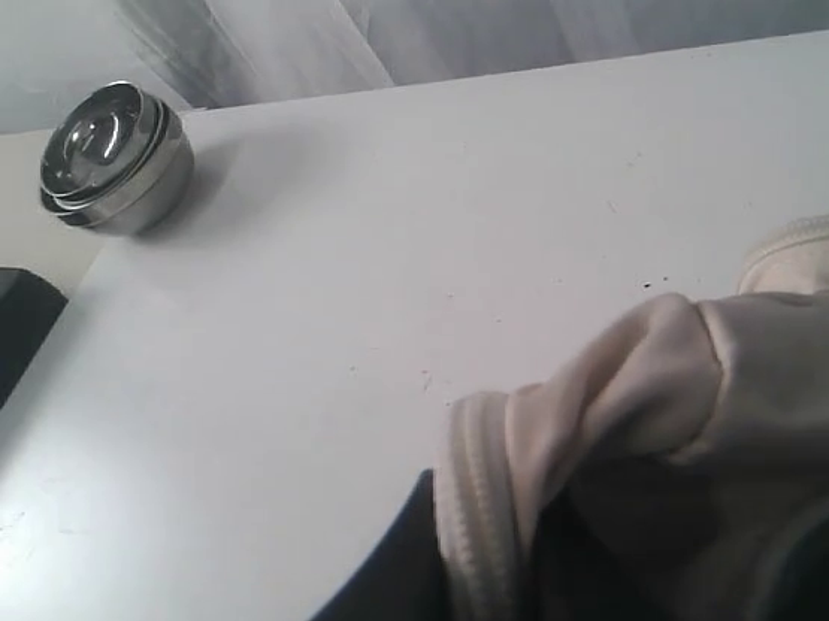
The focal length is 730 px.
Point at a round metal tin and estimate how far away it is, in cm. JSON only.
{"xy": [112, 155], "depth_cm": 67.5}
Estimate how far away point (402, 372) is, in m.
0.495
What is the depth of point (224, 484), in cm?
49.3
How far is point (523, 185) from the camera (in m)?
0.560
